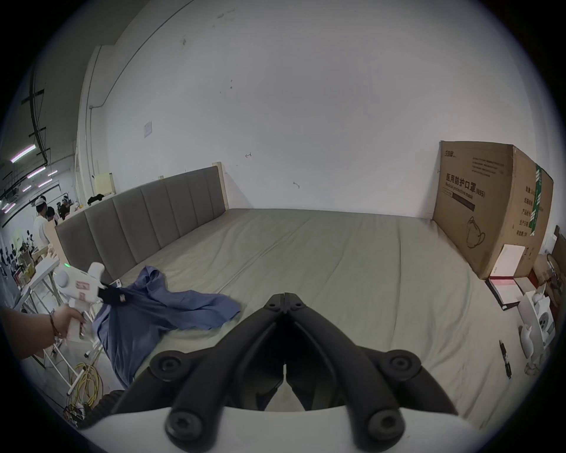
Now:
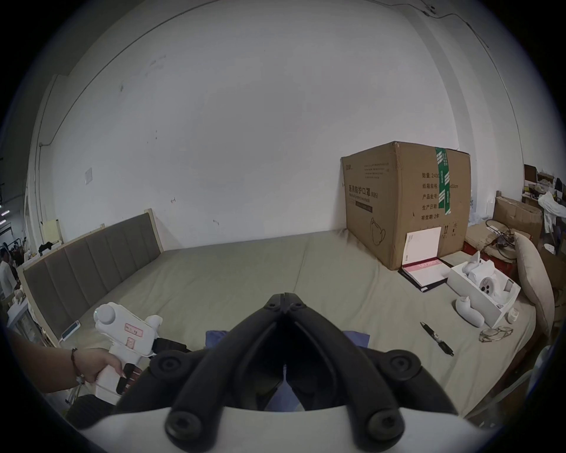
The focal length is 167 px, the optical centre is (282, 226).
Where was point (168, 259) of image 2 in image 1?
[236, 219]
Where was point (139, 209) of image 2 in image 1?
[206, 163]
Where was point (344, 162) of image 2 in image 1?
[444, 146]
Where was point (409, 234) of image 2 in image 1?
[505, 245]
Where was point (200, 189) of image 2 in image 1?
[282, 146]
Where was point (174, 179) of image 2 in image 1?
[252, 132]
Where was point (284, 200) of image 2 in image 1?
[377, 174]
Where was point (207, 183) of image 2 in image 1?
[291, 141]
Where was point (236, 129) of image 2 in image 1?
[330, 86]
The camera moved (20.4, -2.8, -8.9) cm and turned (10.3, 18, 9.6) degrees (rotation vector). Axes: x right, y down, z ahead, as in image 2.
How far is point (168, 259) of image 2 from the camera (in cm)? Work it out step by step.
In image 1: (236, 219)
Lens distortion: too large to triangulate
Depth ≈ 98.5 cm
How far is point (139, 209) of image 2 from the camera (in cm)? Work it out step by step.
In image 1: (206, 163)
Lens distortion: too large to triangulate
Depth ≈ 111.6 cm
